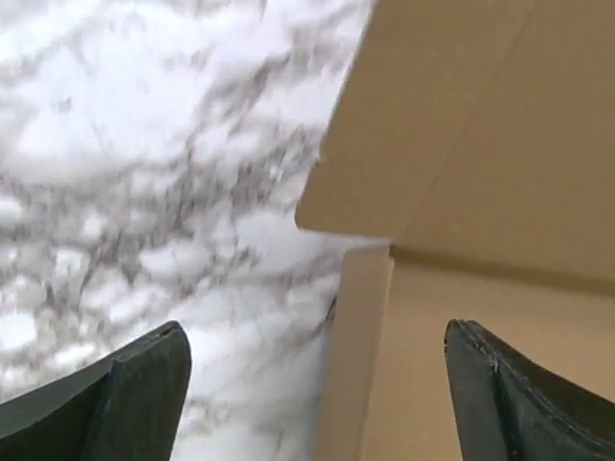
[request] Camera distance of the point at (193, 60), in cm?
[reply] Around 36.9 centimetres
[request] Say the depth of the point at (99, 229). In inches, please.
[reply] Around 12.9 inches
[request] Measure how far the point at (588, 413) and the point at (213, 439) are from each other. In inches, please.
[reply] Around 10.6 inches
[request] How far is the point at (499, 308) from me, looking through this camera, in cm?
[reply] Around 34.3 centimetres
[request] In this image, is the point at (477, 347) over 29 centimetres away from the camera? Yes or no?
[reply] No
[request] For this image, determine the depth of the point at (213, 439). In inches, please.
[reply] Around 12.4 inches
